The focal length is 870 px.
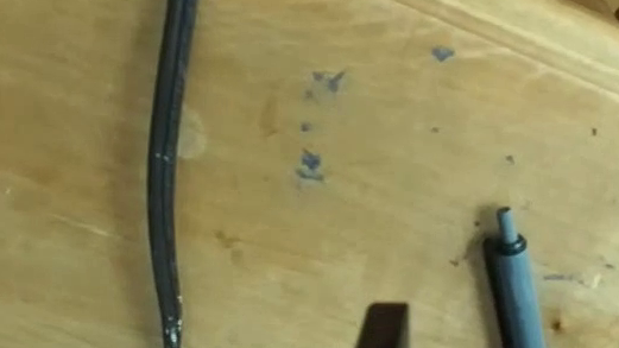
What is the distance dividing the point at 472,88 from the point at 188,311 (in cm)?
11.2

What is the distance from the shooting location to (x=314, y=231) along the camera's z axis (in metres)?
0.260

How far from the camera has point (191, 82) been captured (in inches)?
9.68

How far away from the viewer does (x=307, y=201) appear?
256mm

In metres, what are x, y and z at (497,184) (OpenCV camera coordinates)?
(0.054, 0.003, 0.246)

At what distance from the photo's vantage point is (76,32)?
0.244 meters

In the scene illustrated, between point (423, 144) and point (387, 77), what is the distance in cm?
2.1

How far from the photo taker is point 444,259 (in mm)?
258

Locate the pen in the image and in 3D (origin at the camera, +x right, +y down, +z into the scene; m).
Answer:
[530,347], at (0.067, 0.053, 0.257)

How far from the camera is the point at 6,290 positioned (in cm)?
28.1

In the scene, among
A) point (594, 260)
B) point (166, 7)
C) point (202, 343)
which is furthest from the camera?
point (202, 343)

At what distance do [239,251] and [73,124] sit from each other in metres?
0.057

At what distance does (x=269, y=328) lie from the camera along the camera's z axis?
0.906 feet

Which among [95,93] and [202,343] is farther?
[202,343]

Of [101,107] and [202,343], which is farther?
[202,343]

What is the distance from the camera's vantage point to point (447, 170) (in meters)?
0.246

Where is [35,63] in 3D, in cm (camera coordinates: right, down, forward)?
(-7.0, -2.8, 24.9)
